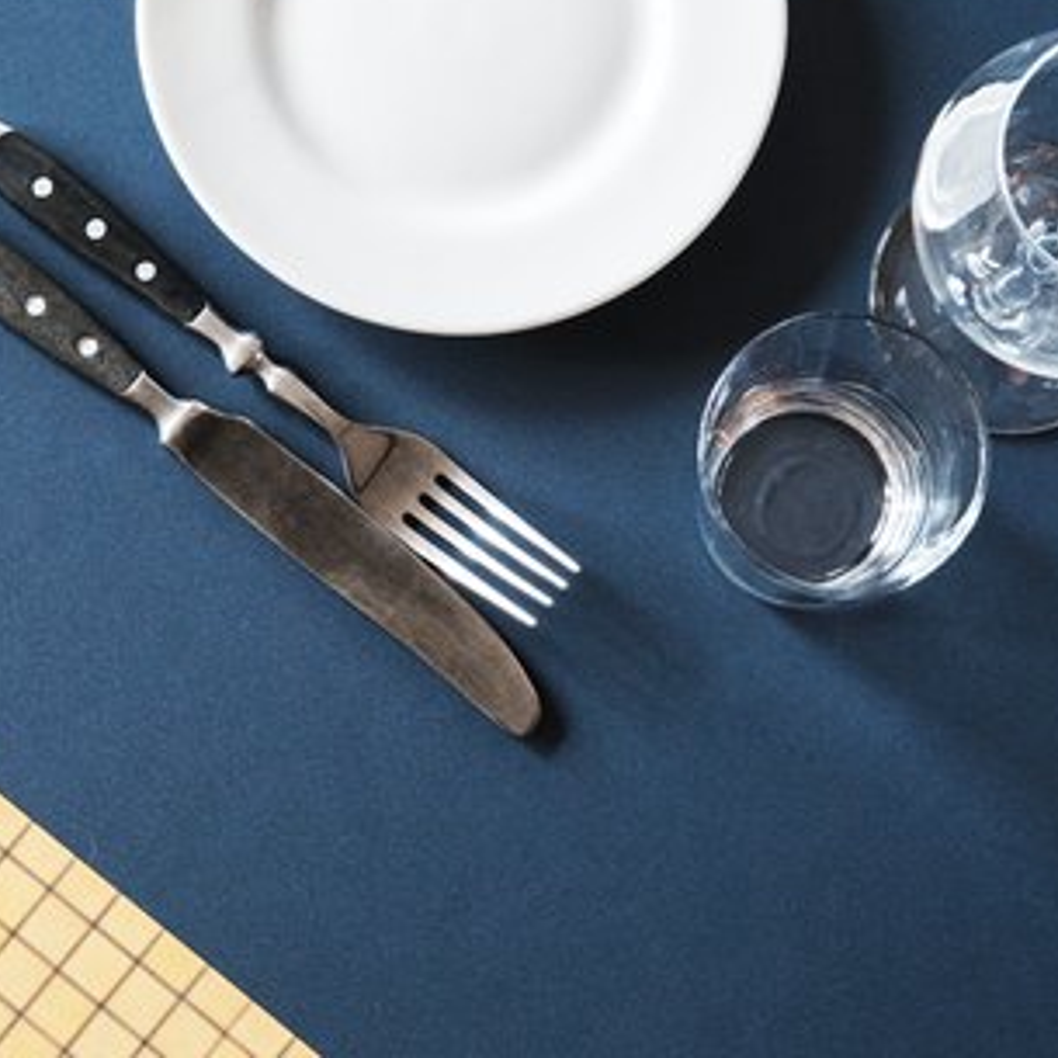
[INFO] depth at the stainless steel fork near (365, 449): 1014 millimeters
